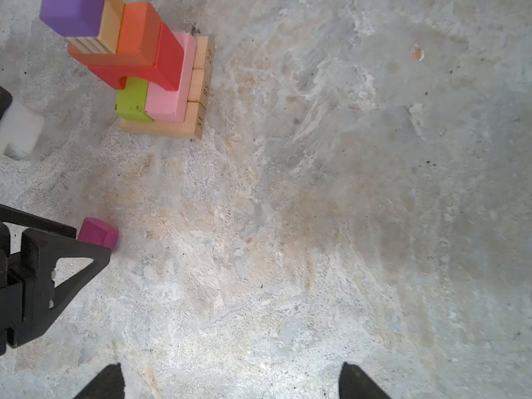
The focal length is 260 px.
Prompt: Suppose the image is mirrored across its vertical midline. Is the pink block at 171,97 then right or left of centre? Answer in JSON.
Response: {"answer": "right"}

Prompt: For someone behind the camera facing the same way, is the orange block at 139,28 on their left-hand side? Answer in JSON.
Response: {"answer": "yes"}

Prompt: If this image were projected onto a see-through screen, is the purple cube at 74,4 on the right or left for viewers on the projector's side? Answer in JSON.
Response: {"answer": "left"}

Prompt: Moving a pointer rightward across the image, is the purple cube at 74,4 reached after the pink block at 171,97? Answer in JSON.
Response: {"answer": "no"}

